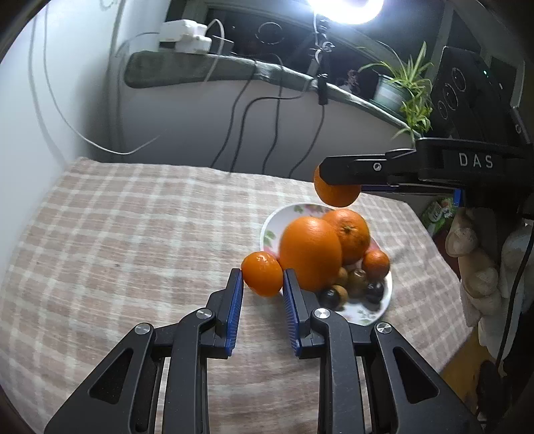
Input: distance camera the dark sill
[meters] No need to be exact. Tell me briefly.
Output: 0.32 m from the camera.
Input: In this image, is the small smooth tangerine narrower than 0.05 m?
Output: yes
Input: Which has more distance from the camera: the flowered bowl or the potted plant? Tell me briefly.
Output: It's the potted plant.
